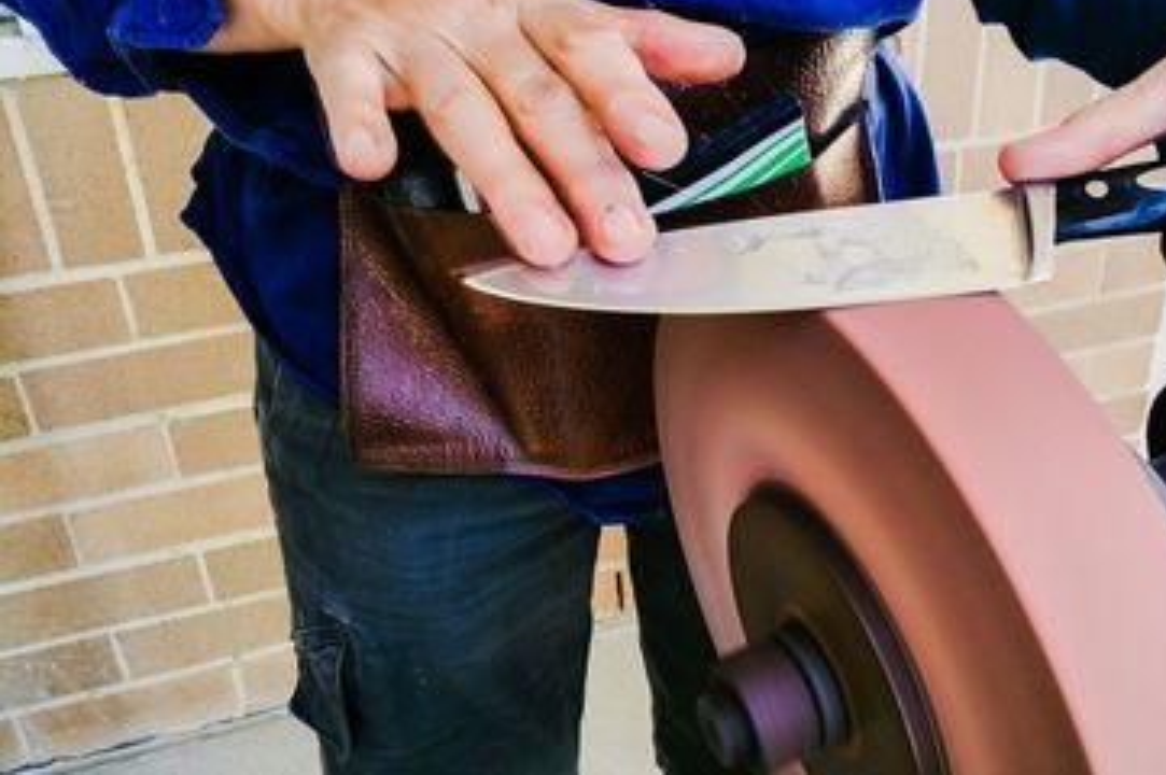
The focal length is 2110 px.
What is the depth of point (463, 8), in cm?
72.3
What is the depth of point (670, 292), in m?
0.723
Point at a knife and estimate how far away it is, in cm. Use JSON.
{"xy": [864, 247], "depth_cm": 74.6}
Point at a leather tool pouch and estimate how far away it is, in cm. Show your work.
Location: (547, 356)
Edges: (347, 427), (864, 92)
Apparent span = √((864 - 347)² + (427 - 92)²) = 616 px
Physical span ≈ 27.1 cm
Depth = focal length · physical span / apparent span = 2110 · 27.1 / 616 = 92.8 cm
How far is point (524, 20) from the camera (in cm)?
72.3
